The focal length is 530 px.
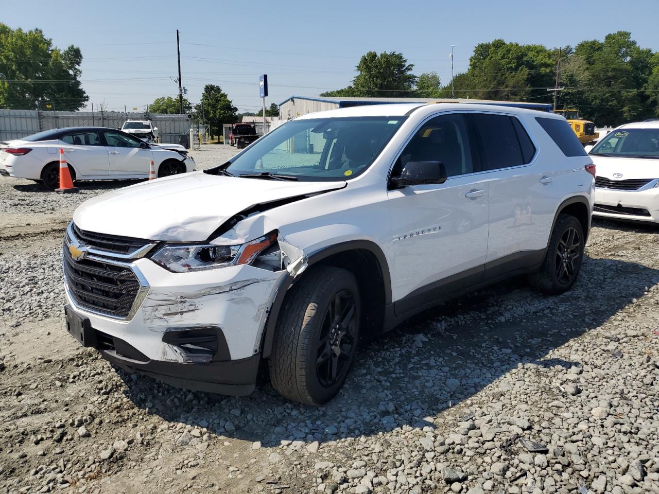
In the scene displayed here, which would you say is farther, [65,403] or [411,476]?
[65,403]

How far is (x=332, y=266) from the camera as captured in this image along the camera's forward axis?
11.1ft

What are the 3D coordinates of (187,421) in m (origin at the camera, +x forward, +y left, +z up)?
(3.20, 0.85, -1.05)

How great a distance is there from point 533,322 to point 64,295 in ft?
14.9

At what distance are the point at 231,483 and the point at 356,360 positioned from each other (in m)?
1.52

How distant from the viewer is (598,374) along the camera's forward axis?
3.83 m

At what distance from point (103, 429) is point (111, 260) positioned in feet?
3.32

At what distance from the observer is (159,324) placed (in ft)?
9.20

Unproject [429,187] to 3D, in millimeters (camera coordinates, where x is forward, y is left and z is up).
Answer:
(3852, -723, 433)

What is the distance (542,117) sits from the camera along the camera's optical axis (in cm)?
543

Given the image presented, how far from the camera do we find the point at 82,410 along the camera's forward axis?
3270mm

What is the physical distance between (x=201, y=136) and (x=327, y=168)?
51404 mm

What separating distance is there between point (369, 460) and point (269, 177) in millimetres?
2000

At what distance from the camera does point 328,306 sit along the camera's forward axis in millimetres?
3129

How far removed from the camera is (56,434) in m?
3.03

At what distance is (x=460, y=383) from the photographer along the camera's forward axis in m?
3.69

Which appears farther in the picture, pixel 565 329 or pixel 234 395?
pixel 565 329

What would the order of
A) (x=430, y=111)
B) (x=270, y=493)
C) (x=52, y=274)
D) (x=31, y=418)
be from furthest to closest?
1. (x=52, y=274)
2. (x=430, y=111)
3. (x=31, y=418)
4. (x=270, y=493)

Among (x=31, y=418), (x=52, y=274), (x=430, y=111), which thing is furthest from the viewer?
(x=52, y=274)

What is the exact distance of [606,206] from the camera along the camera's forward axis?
9.09 m

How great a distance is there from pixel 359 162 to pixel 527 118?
7.65 ft

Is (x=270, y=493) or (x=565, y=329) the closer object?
(x=270, y=493)

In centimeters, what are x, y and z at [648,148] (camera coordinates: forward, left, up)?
(960, -575, 177)
